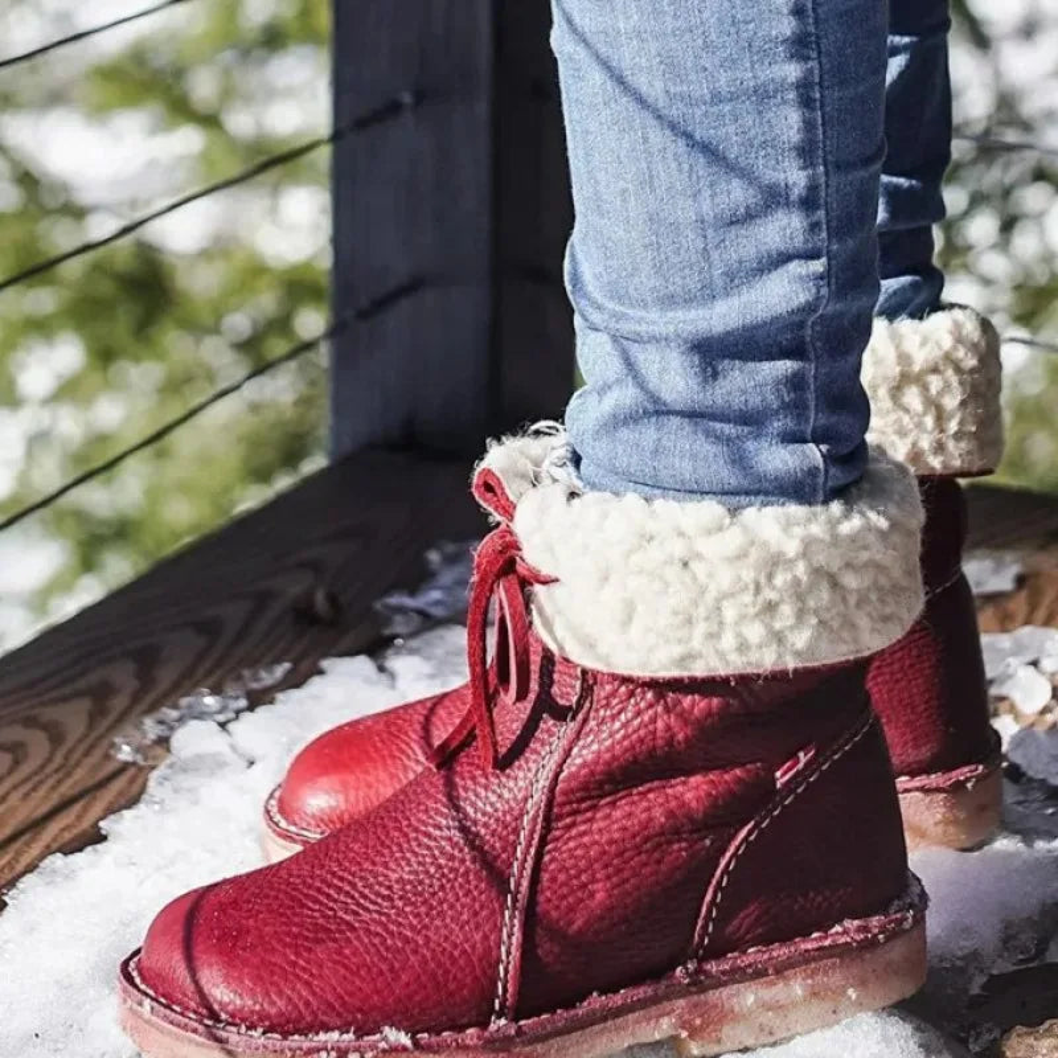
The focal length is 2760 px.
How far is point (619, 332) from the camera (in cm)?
88.8
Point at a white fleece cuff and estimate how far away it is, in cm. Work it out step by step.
Location: (714, 573)
Edges: (524, 553), (921, 589)
Size in the image = √((921 - 524)² + (589 - 553)²) = 399 px
Physical size ≈ 12.9 cm
Distance = focal length × physical size / size in the image = 2760 × 12.9 / 399 = 89.2 cm
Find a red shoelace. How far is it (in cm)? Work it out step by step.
Location: (508, 640)
Edges: (484, 765), (513, 532)
Size in the image = √((513 - 484)² + (765 - 532)²) = 235 px
Physical size ≈ 7.9 cm
Distance = focal length × physical size / size in the image = 2760 × 7.9 / 235 = 92.8 cm
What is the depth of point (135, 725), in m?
1.21
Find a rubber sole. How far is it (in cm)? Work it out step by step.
Location: (922, 811)
Edges: (261, 837), (1001, 806)
Size in the image = √((1001 - 261)² + (837 - 806)²) = 741 px
Physical size ≈ 28.3 cm
Distance = focal length × physical size / size in the image = 2760 × 28.3 / 741 = 105.4 cm
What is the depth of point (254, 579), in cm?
141.1
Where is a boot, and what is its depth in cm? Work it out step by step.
Location: (903, 679)
Edges: (269, 858), (999, 456)
Size in the image = √((999 - 269)² + (858 - 456)²) = 833 px
Physical size ≈ 31.7 cm
Distance = focal length × physical size / size in the image = 2760 × 31.7 / 833 = 105.0 cm
